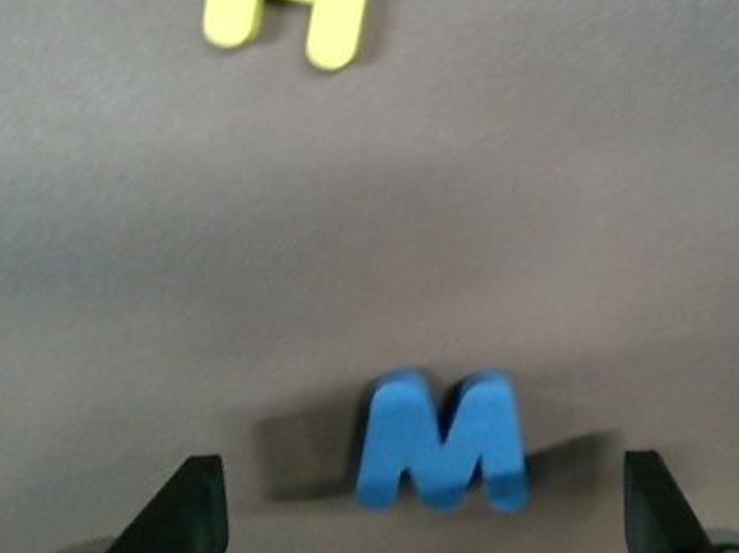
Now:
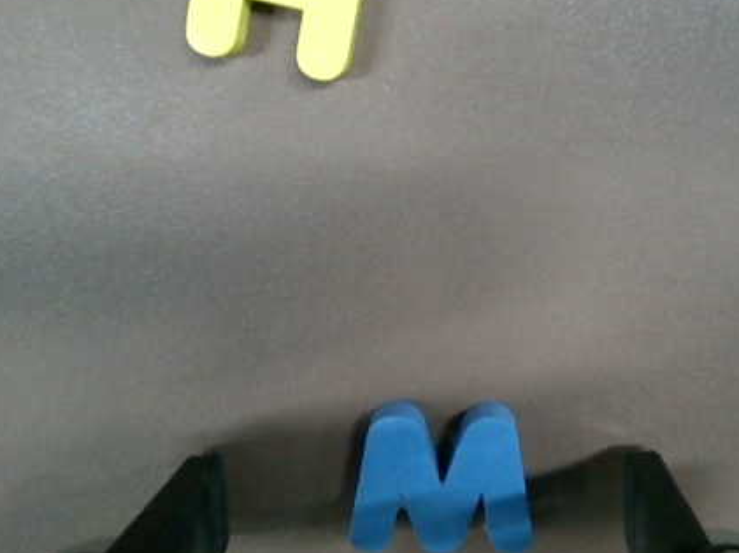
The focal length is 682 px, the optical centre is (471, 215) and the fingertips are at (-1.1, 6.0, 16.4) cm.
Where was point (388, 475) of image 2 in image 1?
[393, 437]
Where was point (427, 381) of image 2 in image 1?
[429, 351]
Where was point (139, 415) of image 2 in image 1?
[156, 384]
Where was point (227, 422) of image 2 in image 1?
[240, 389]
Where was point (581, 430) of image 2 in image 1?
[574, 397]
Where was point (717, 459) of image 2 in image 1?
[701, 424]
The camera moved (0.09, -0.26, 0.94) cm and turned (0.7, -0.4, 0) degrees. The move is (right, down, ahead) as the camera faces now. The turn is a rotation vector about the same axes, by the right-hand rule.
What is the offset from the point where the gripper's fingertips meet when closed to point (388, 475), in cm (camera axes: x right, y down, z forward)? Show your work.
Match in image 1: (393, 437)
Lens distortion: small
With the camera's turn undone = (393, 437) rotated by (-0.7, 0.4, 0) degrees = (398, 446)
Disparity in y = 446 − 475 = -29 px
Pixels from centre = 446 − 215 = 231 px
Depth = (focal length × move down − pixels from centre × move ahead) ÷ disparity = (682 × (-0.26) − 231 × 0.94) ÷ (-29) = (-177.32 − 217.14) ÷ (-29) = -394.46 ÷ (-29) = 13.6 cm
Right of the camera = (x − centre x) × depth ÷ focal length = (388 − 471) × 13.6 ÷ 682 = -1.7 cm
Down from the camera = (y − centre y) × depth ÷ focal length = (475 − 215) × 13.6 ÷ 682 = 5.2 cm
Offset = (right, down, depth) − fingertips = (-1.7, 5.2, 13.6) − (-1.1, 6.0, 16.4) = (-0.6, -0.8, -2.8) cm
Between the fingers? maybe
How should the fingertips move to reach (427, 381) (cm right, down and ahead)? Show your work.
Match in image 1: (429, 351)
Lens distortion: small
With the camera's turn undone = (429, 351) rotated by (-0.7, 0.4, 0) degrees = (434, 360)
Disparity in y = 360 − 381 = -21 px
Pixels from centre = 360 − 215 = 145 px
Depth = (focal length × move down − pixels from centre × move ahead) ÷ disparity = (682 × (-0.26) − 145 × 0.94) ÷ (-21) = (-177.32 − 136.3) ÷ (-21) = -313.62 ÷ (-21) = 14.9 cm
Right of the camera = (x − centre x) × depth ÷ focal length = (427 − 471) × 14.9 ÷ 682 = -1.0 cm
Down from the camera = (y − centre y) × depth ÷ focal length = (381 − 215) × 14.9 ÷ 682 = 3.6 cm
Offset = (right, down, depth) − fingertips = (-1.0, 3.6, 14.9) − (-1.1, 6.0, 16.4) = (0.1, -2.4, -1.5) cm
Between the fingers? no
